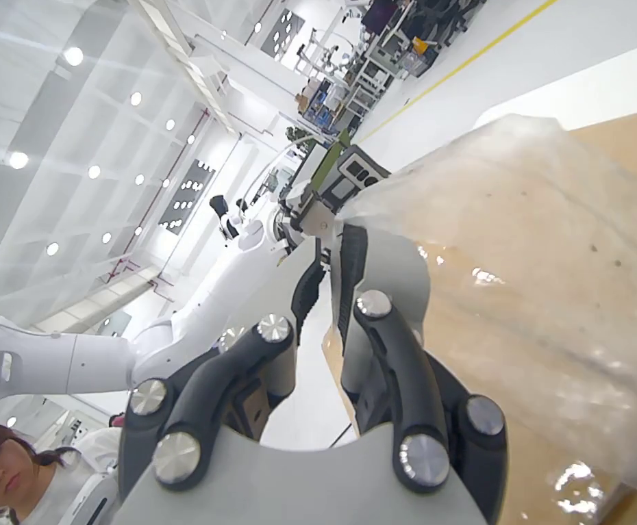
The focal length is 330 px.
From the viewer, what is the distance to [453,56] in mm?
3214

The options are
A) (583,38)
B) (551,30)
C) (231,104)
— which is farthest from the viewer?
(231,104)

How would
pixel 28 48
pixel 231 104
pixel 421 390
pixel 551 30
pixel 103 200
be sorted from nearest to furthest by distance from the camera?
pixel 421 390 → pixel 551 30 → pixel 28 48 → pixel 103 200 → pixel 231 104

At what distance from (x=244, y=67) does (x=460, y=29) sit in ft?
12.523

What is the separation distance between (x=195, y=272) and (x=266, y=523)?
303.68 inches

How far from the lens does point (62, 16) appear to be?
10.728 feet

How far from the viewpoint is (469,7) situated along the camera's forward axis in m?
3.373

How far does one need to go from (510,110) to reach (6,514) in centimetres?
137.7

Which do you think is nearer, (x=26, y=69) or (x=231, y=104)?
(x=26, y=69)

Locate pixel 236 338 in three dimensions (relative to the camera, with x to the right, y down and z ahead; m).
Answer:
(-0.021, 0.019, 0.083)

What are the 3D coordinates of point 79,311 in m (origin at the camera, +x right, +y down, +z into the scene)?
(-4.501, 0.921, 6.038)

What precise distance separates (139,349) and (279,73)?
6.268 m

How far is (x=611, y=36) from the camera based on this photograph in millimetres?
1303

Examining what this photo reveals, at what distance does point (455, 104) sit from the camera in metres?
2.591

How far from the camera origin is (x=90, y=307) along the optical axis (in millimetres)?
6163

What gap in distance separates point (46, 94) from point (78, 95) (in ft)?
1.416

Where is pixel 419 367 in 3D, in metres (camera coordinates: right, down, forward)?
(0.022, 0.023, 0.073)

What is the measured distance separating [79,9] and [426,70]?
430.4 cm

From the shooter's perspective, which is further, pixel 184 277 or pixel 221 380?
pixel 184 277

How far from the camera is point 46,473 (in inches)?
30.69

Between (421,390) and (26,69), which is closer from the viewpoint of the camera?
(421,390)

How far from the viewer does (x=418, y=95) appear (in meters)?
3.640

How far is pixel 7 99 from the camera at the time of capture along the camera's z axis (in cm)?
331.2
